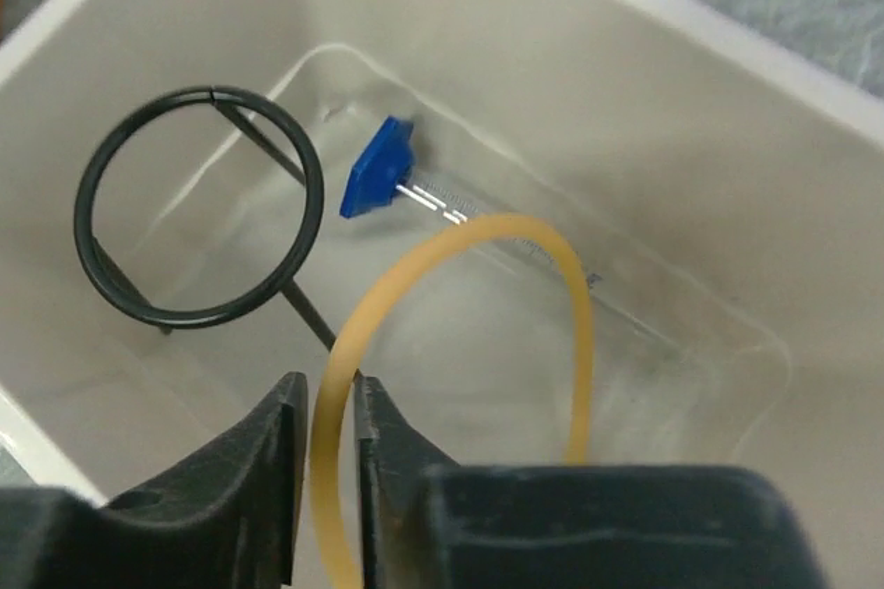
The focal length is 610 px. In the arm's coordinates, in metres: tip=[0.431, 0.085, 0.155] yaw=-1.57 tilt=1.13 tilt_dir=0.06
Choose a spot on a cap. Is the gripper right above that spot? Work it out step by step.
Cap: at (376, 166)
Spot straight below the gripper: (384, 432)
Gap right in the picture ≈ 0.001 m
Gap up in the picture ≈ 0.117 m
Picture right, in the arm's axes = (cos(yaw), sin(yaw)) = (cos(-1.57), sin(-1.57)) = (0.001, -1.000)
Picture up, in the arm's axes = (-sin(yaw), cos(yaw)) = (1.000, 0.001)
Move = gap right * picture right + gap up * picture up = 0.001 * (0.001, -1.000) + 0.117 * (1.000, 0.001) = (0.117, -0.001) m
Target = tip + move = (0.431, 0.085) + (0.117, -0.001) = (0.548, 0.084) m
Length of the move = sqrt(0.117^2 + (-0.001)^2) = 0.117 m
Lined up (within 0.02 m)? 0.117 >= 0.02, so no
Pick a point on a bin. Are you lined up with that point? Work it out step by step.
Bin: at (728, 191)
Spot straight below the gripper: (384, 432)
Gap right in the picture ≈ 0.124 m
Gap up in the picture ≈ 0.071 m
Picture right, in the arm's axes = (cos(yaw), sin(yaw)) = (cos(-1.57), sin(-1.57)) = (0.001, -1.000)
Picture up, in the arm's axes = (-sin(yaw), cos(yaw)) = (1.000, 0.001)
Move = gap right * picture right + gap up * picture up = 0.124 * (0.001, -1.000) + 0.071 * (1.000, 0.001) = (0.071, -0.124) m
Target = tip + move = (0.431, 0.085) + (0.071, -0.124) = (0.502, -0.039) m
Length of the move = sqrt(0.071^2 + (-0.124)^2) = 0.143 m
Lined up (within 0.02 m)? 0.143 >= 0.02, so no
